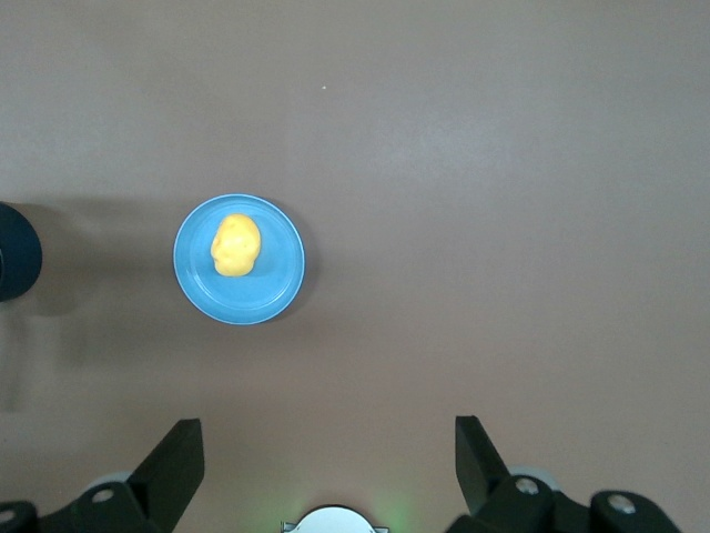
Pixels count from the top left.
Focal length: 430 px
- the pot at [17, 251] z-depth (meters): 0.615
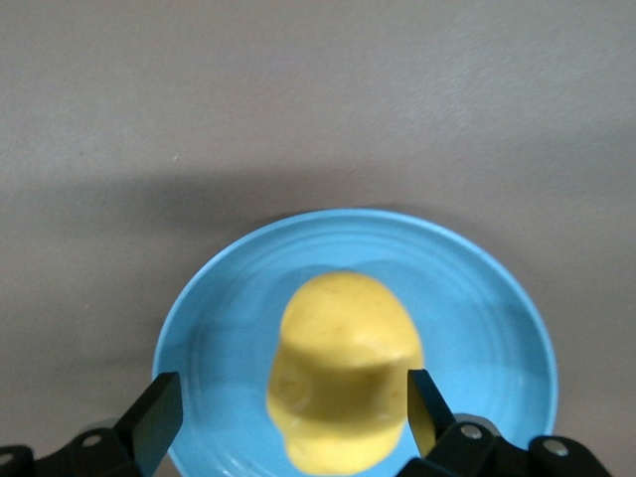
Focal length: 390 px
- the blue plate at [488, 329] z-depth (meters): 0.190
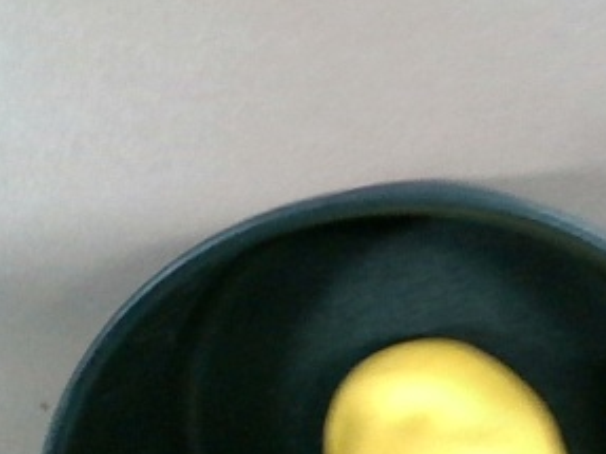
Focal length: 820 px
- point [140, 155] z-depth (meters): 0.262
